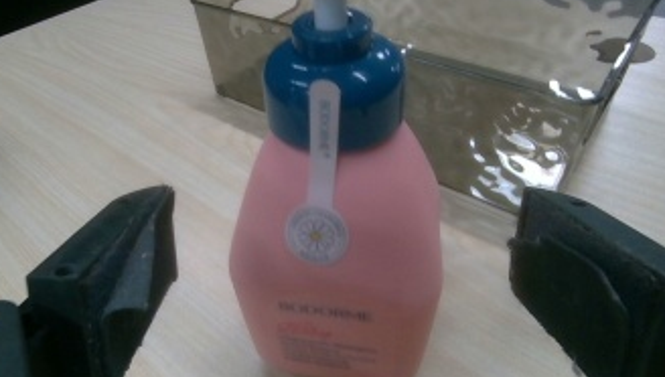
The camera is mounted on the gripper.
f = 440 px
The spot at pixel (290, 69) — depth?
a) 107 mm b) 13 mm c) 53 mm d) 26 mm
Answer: a
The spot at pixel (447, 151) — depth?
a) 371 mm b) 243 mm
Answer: b
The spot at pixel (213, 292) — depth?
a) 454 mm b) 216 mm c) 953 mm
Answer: b
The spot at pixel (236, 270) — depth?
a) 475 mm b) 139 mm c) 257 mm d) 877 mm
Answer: b
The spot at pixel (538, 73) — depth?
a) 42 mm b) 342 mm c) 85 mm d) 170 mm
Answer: b
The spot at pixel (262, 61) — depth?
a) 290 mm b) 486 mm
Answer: a
